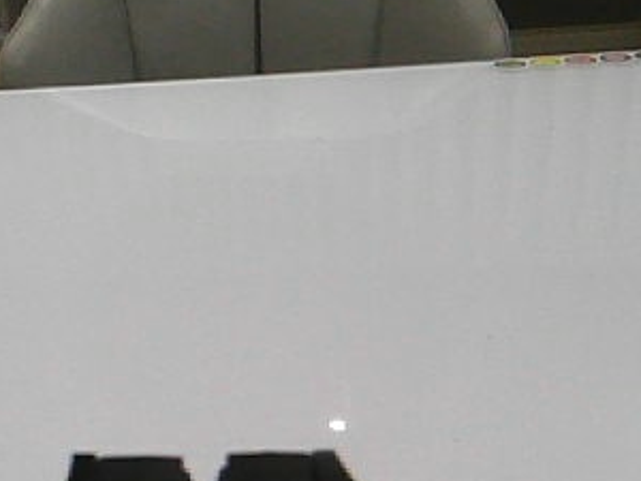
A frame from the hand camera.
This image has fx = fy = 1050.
Camera-to-pixel <483, 388> range?
A) 27.4 cm B) 46.9 cm
B)
How far does pixel <577, 58> lie from the point of view of this shot?
A) 180.4 cm B) 725.5 cm C) 90.0 cm D) 361.8 cm
C)
Work out how far pixel <477, 383> is from pixel <577, 58>.
A) 5.9 cm B) 12.0 cm C) 24.4 cm D) 49.8 cm
D)
Quick sanity check: pixel <477, 383> more than 90 cm out from the camera?
A) Yes B) No
B)
depth of pixel <191, 255>
A) 28.2 cm B) 59.0 cm C) 259.3 cm D) 123.7 cm
B)
does pixel <54, 52> sit further than 200 cm away from the lens
A) Yes B) No
B)
